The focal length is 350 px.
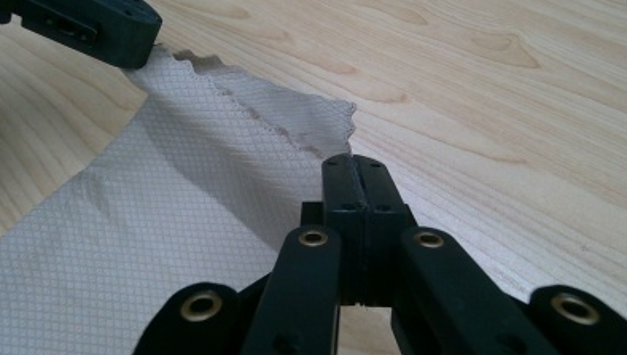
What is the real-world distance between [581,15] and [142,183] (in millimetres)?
264

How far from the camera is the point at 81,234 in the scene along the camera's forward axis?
15.9cm

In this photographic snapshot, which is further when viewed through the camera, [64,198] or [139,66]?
[64,198]

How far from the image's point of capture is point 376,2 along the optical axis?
0.218 metres

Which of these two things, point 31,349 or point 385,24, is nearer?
point 31,349

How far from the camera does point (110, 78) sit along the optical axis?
0.206m

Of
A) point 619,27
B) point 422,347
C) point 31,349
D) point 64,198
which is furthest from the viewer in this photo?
point 619,27

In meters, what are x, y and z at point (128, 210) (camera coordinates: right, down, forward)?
(-0.087, 0.016, 0.164)

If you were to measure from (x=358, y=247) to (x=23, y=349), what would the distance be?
0.147m

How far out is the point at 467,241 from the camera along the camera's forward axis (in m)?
0.143

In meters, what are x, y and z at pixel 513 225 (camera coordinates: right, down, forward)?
(0.085, 0.020, 0.144)

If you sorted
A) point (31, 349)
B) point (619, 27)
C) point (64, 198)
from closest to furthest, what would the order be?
1. point (31, 349)
2. point (64, 198)
3. point (619, 27)

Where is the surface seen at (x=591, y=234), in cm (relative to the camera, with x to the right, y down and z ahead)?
(11.5, 2.4, 14.0)

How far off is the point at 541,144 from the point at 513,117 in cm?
1.9

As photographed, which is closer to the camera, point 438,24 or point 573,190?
point 573,190

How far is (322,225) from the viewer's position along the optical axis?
8.2cm

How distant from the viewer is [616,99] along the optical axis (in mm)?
170

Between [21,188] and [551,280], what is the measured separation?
245 mm

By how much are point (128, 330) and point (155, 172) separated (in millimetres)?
71

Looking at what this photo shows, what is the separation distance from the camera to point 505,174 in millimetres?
156

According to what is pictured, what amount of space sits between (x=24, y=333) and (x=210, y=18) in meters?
0.191

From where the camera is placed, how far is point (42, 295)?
14.8cm

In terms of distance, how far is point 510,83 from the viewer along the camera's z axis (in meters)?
0.180
